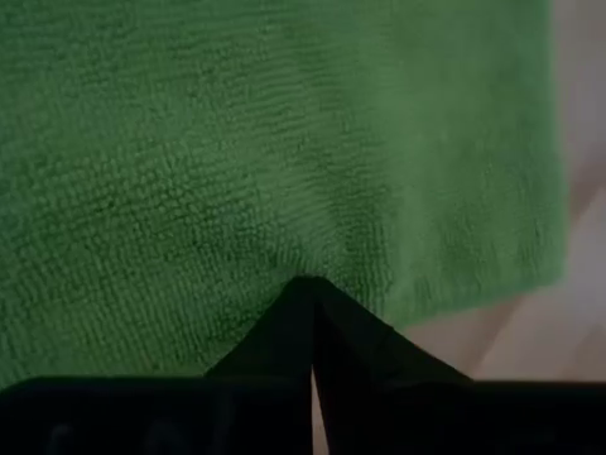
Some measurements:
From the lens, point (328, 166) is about 0.10m away.
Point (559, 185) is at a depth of 0.14m.
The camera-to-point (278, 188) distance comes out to 0.10m.
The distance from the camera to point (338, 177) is 0.10m.
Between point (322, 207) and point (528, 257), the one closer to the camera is point (322, 207).
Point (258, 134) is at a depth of 0.09m.
